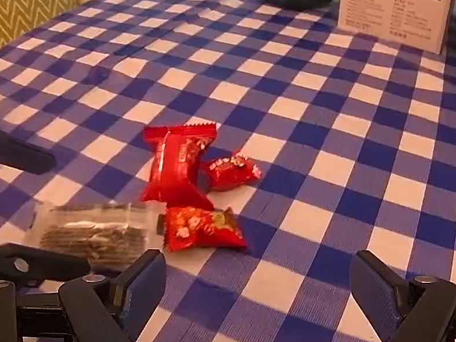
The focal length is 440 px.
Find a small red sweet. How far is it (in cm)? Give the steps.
Location: (228, 173)
Edges: (208, 177), (255, 164)
Span in pixels = sqrt((255 - 208)^2 + (177 - 164)^2) = 49 px
Physical span: about 3.5 cm
Depth = focal length * physical span / span in pixels = 440 * 3.5 / 49 = 31.4 cm
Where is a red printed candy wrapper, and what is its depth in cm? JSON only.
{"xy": [179, 147], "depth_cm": 27.9}
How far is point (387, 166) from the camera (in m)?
0.315
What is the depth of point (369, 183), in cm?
30.2
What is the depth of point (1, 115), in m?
0.360
